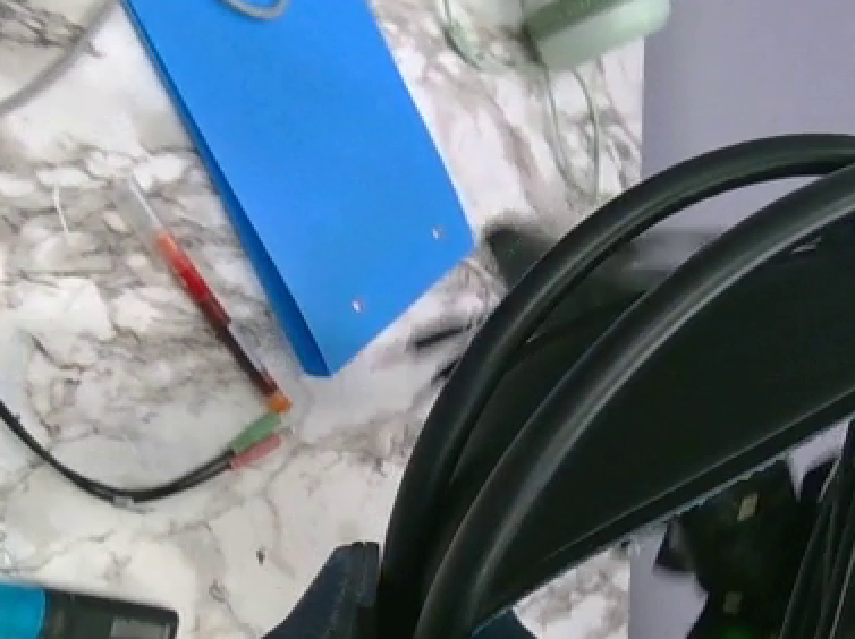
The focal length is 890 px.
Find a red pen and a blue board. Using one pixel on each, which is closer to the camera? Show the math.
Red pen: pixel (139, 209), depth ≈ 41.5 cm
Blue board: pixel (295, 103), depth ≈ 47.6 cm
Depths: 41.5 < 47.6
Closer: red pen
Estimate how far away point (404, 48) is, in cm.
56.3
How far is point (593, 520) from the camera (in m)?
0.102
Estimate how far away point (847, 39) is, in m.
0.766
